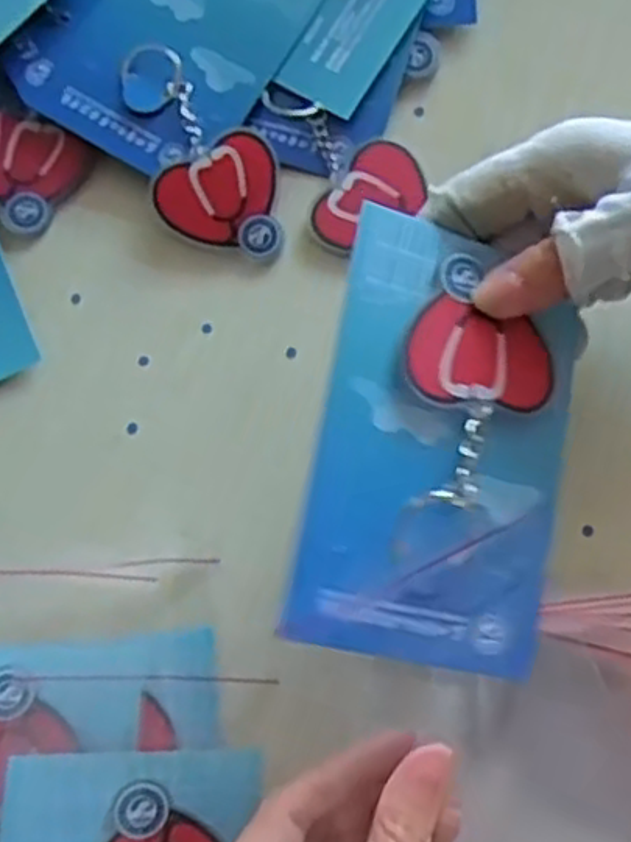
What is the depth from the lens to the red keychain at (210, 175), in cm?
39.2
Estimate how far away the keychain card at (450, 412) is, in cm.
29.4
